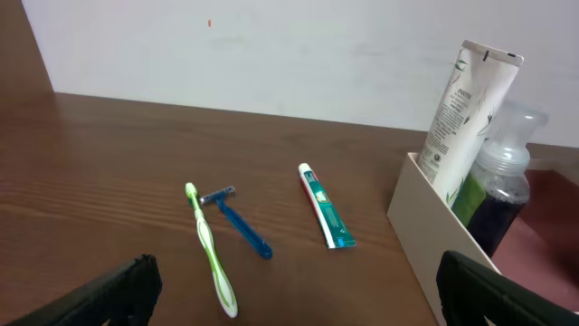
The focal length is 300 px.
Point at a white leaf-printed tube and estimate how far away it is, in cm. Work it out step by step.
Pixel: (485, 69)
Endpoints: (430, 180), (494, 49)
Apparent size = √((494 − 430)² + (180 − 49)²) = 146 px
True size ≈ 12.7 cm
Depth = focal length × true size ÷ apparent size = 300 × 12.7 ÷ 146 = 26.1 cm
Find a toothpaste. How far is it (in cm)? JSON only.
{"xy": [338, 236], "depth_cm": 32.4}
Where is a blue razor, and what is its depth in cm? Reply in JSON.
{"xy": [215, 197], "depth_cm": 37.0}
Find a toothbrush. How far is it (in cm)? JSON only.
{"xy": [223, 289], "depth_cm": 25.6}
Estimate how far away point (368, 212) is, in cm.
37.8
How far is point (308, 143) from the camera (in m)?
0.52
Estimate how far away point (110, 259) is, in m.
0.28
